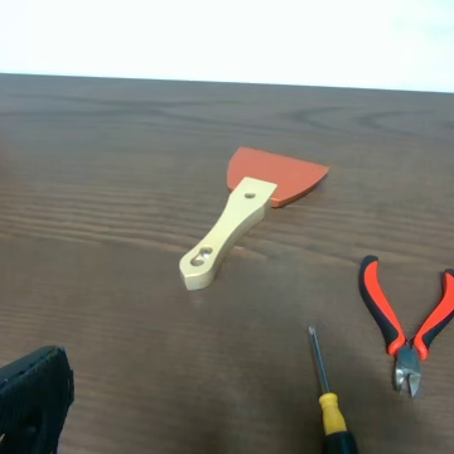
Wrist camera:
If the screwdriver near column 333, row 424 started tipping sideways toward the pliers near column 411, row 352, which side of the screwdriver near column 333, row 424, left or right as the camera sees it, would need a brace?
right
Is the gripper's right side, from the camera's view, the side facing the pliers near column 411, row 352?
yes
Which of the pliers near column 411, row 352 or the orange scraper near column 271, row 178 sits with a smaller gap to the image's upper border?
the orange scraper
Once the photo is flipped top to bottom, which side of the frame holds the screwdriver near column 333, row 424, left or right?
right
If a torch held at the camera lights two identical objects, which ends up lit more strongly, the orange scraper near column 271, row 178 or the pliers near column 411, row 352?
the pliers
